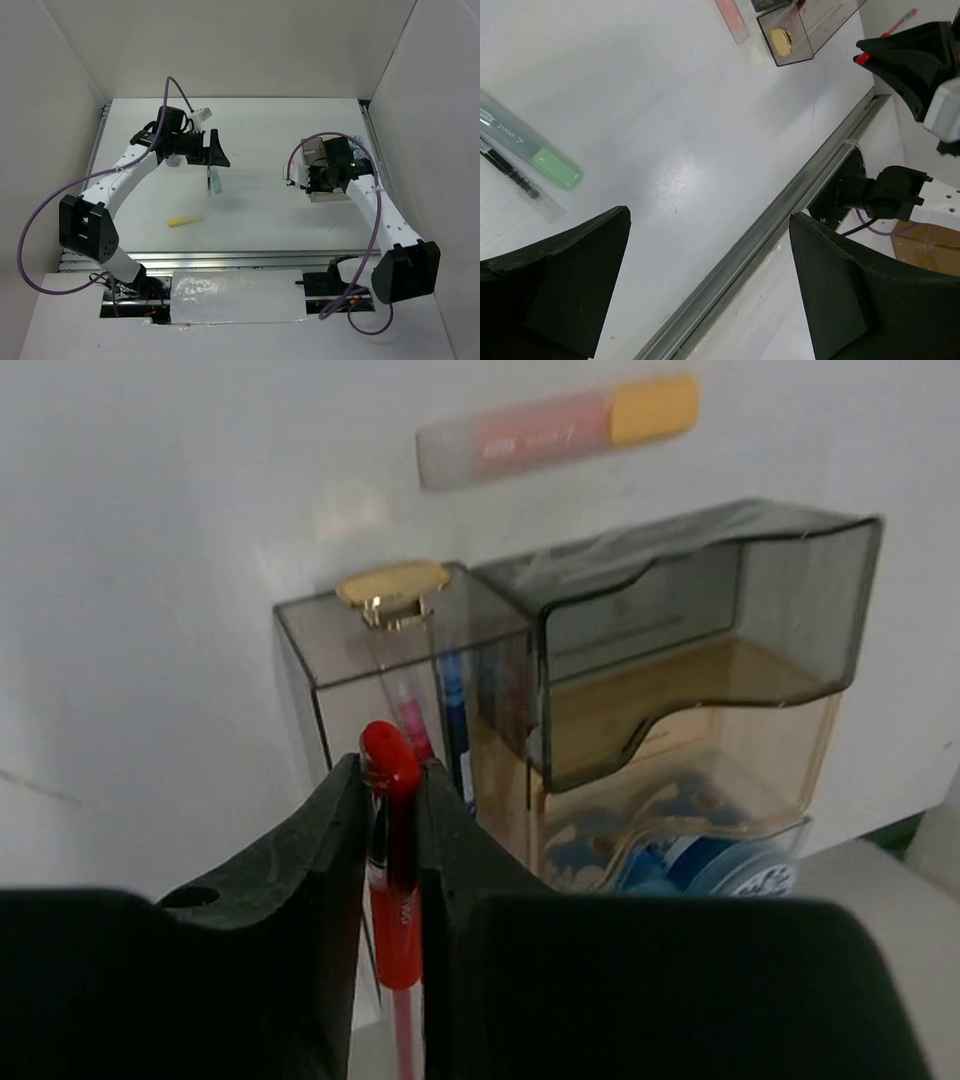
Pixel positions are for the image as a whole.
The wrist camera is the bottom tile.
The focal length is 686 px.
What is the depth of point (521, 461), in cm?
25.7
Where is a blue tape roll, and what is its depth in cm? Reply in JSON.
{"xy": [707, 870], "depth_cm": 34.9}
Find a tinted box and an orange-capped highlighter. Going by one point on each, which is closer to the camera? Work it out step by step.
Tinted box: at (682, 621), depth ~ 34.0 cm
Orange-capped highlighter: at (560, 423), depth ~ 25.5 cm
Depths: 25.5 < 34.0
Closer to the camera: orange-capped highlighter
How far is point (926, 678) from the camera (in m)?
0.46
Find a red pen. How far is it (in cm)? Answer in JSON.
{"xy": [393, 795], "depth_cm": 12.4}
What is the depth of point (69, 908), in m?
0.03
